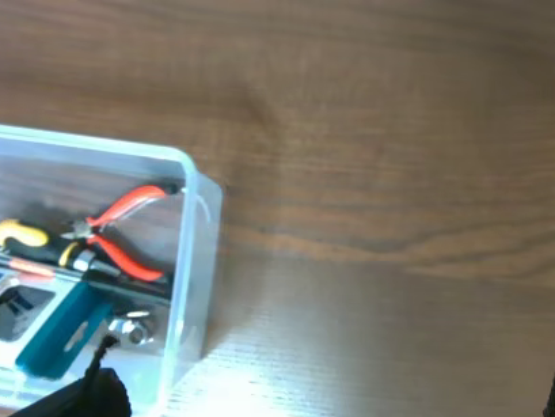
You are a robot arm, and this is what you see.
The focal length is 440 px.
Question: How far does the hand need to go straight ahead to be even with the screwdriver at (31, 243)?
A. 13.4 cm
B. 25.5 cm
Answer: B. 25.5 cm

Question: How much further along its pointing direction must the tool tip go to reach the level of the pliers?
A. 48.0 cm
B. 28.1 cm
Answer: B. 28.1 cm

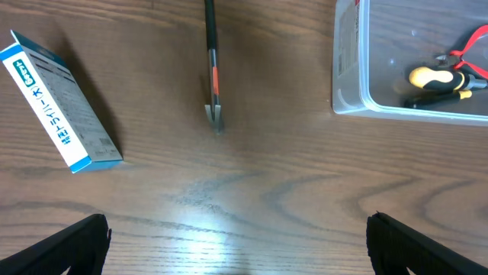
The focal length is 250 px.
Question: How far does the hand need to go straight ahead to be even with the yellow-and-black screwdriver?
A. 25.0 cm
B. 13.0 cm
Answer: A. 25.0 cm

Question: How much further along its pointing direction must the tool tip go to reach the level of the box at (40, 72)?
A. 10.4 cm
B. 16.8 cm
C. 6.4 cm
Answer: B. 16.8 cm

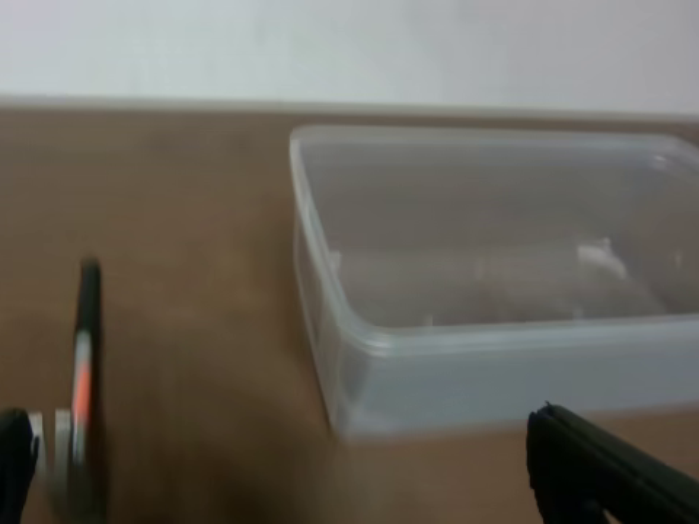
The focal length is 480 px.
Question: How far does the hand need to go straight ahead to be even with the container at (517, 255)?
A. 7.6 cm
B. 15.0 cm
C. 29.6 cm
D. 3.9 cm
Answer: C. 29.6 cm

